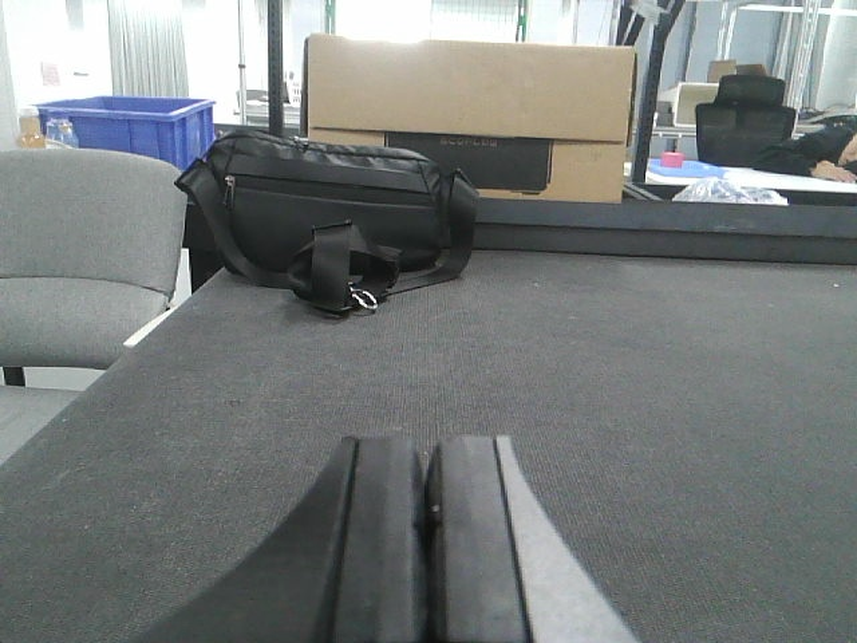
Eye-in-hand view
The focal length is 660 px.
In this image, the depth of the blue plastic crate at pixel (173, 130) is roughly 1.41 meters.
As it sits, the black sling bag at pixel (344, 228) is 0.15 meters tall.
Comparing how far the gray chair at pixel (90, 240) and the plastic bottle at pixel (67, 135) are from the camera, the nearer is the gray chair.
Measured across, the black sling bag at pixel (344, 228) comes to 0.32 meters.
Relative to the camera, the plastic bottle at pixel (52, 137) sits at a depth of 1.35 meters.
